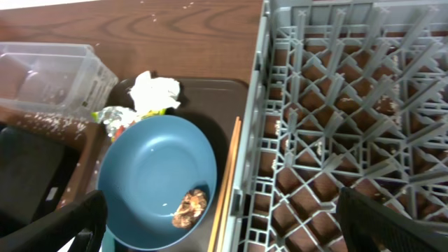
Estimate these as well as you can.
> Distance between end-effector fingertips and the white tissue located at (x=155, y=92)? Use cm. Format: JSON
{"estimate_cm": 37.4}
